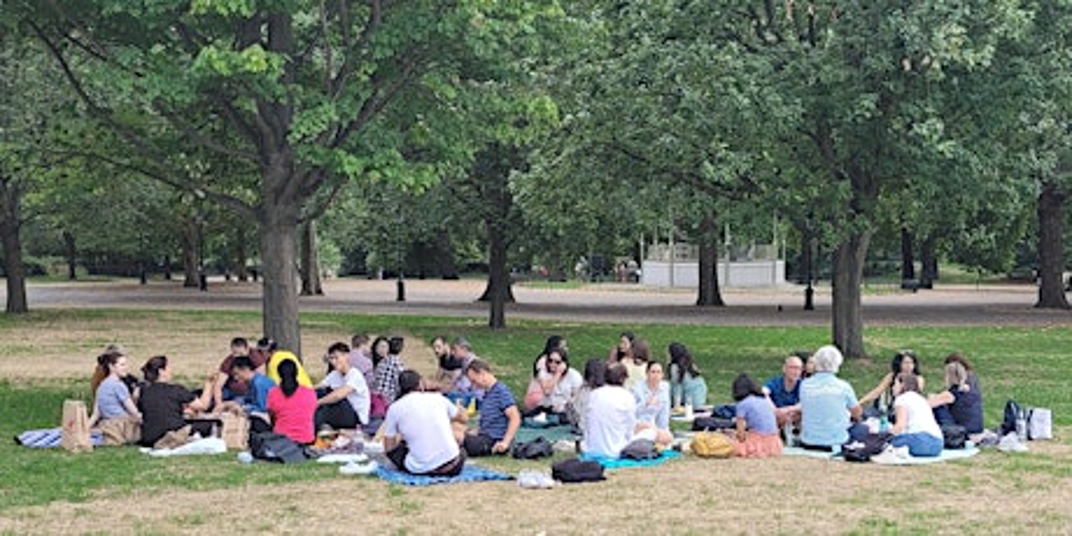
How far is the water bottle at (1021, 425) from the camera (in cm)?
1422.7
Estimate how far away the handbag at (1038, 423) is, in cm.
1442.2
